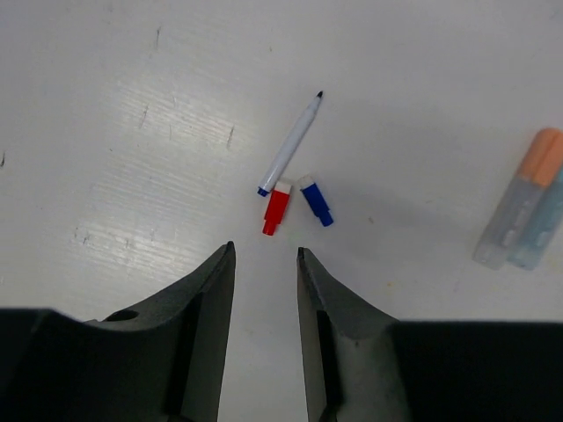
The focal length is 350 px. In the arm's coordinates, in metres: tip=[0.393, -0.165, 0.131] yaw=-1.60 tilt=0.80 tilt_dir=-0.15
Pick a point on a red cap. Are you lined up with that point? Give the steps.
Red cap: pixel (280, 193)
Where the gripper would land, going straight down: (255, 222)
Gap right in the image ≈ 0.017 m
Gap up in the image ≈ 0.023 m
Image right, in the arm's axes = (cos(yaw), sin(yaw)) = (cos(-1.60), sin(-1.60)) = (-0.029, -1.000)
Image up, in the arm's axes = (-sin(yaw), cos(yaw)) = (1.000, -0.029)
Move = gap right * image right + gap up * image up = 0.017 * (-0.029, -1.000) + 0.023 * (1.000, -0.029) = (0.023, -0.018) m
Target = tip + move = (0.393, -0.165) + (0.023, -0.018) = (0.416, -0.183) m
Distance to move = sqrt(0.023^2 + (-0.018)^2) = 0.029 m
Lined up (within 0.02 m)? 0.029 >= 0.02, so no
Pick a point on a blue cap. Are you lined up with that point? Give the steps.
Blue cap: pixel (310, 188)
Where the gripper would land, going straight down: (255, 222)
Gap right in the image ≈ 0.039 m
Gap up in the image ≈ 0.026 m
Image right, in the arm's axes = (cos(yaw), sin(yaw)) = (cos(-1.60), sin(-1.60)) = (-0.029, -1.000)
Image up, in the arm's axes = (-sin(yaw), cos(yaw)) = (1.000, -0.029)
Move = gap right * image right + gap up * image up = 0.039 * (-0.029, -1.000) + 0.026 * (1.000, -0.029) = (0.025, -0.040) m
Target = tip + move = (0.393, -0.165) + (0.025, -0.040) = (0.418, -0.205) m
Distance to move = sqrt(0.025^2 + (-0.040)^2) = 0.047 m
Lined up (within 0.02 m)? 0.047 >= 0.02, so no
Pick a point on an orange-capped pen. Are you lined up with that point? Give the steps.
Orange-capped pen: pixel (540, 166)
Where the gripper would land, going straight down: (255, 222)
Gap right in the image ≈ 0.218 m
Gap up in the image ≈ 0.044 m
Image right, in the arm's axes = (cos(yaw), sin(yaw)) = (cos(-1.60), sin(-1.60)) = (-0.029, -1.000)
Image up, in the arm's axes = (-sin(yaw), cos(yaw)) = (1.000, -0.029)
Move = gap right * image right + gap up * image up = 0.218 * (-0.029, -1.000) + 0.044 * (1.000, -0.029) = (0.038, -0.219) m
Target = tip + move = (0.393, -0.165) + (0.038, -0.219) = (0.431, -0.384) m
Distance to move = sqrt(0.038^2 + (-0.219)^2) = 0.222 m
Lined up (within 0.02 m)? 0.222 >= 0.02, so no
